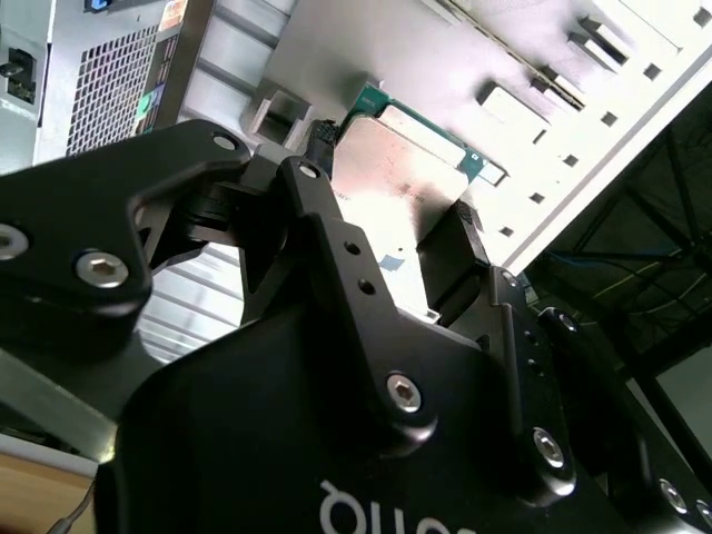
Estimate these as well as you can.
Q1. Which object has the greater depth, pixel [106, 396] or the cpu seen at [412, 184]?
A1. the cpu seen at [412, 184]

Q2. Relative to the camera, is pixel [527, 348] farther off than pixel [297, 361]?
A2. yes

Q3. depth of pixel [358, 259]
Report lengths in inches.
A3. about 3.5 inches

Q4. Estimate the distance between the camera and pixel [520, 379]. Report lengths in inches.
A4. about 3.4 inches

Q5. What distance separates pixel [630, 320] from the camera? Report lengths in inches.
A5. about 60.7 inches

Q6. what depth is pixel [631, 411] at
Report lengths in inches.
A6. about 4.0 inches

Q7. what's the real distance pixel [527, 348] to the cpu seen at [412, 184]
Report lengths in inches.
A7. about 2.7 inches

